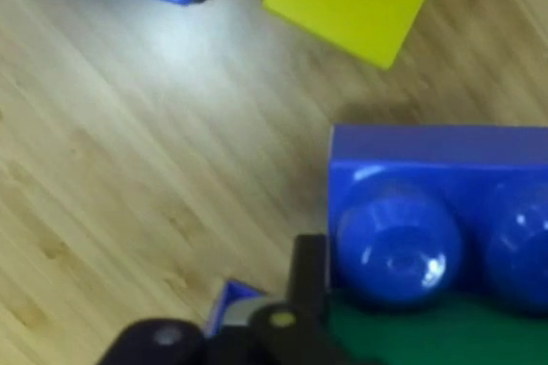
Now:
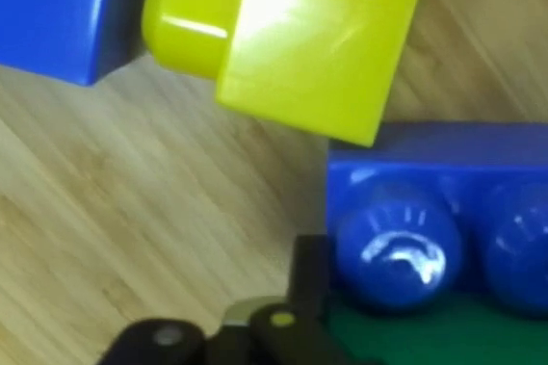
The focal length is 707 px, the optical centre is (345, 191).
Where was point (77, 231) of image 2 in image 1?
[149, 162]
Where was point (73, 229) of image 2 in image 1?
[146, 160]
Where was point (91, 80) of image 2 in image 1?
[187, 1]
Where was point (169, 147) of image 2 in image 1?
[236, 81]
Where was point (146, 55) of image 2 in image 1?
out of view
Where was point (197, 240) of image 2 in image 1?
[259, 167]
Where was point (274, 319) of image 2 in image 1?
on the gripper
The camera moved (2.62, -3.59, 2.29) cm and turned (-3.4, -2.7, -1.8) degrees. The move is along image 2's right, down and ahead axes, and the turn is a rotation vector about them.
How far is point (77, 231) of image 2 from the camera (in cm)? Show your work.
In image 1: (149, 162)
Lens distortion: small
Corrected for the turn = (149, 162) rotated by (3.4, 2.7, 1.8) degrees = (185, 115)
Disparity in y = 115 - 231 = -116 px
Pixels from centre = 115 - 191 = -76 px
Depth = (focal length * move down - pixels from centre * move ahead) / disparity = (707 * (-3.59) - (-76) * 2.29) / (-116) = (-2538.13 - (-174.04)) / (-116) = -2364.09 / (-116) = 20.4 cm
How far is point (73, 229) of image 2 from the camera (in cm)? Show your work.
In image 1: (146, 160)
Lens distortion: small
Corrected for the turn = (146, 160) rotated by (3.4, 2.7, 1.8) degrees = (182, 113)
Disparity in y = 113 - 229 = -116 px
Pixels from centre = 113 - 191 = -78 px
Depth = (focal length * move down - pixels from centre * move ahead) / disparity = (707 * (-3.59) - (-78) * 2.29) / (-116) = (-2538.13 - (-178.62)) / (-116) = -2359.51 / (-116) = 20.3 cm
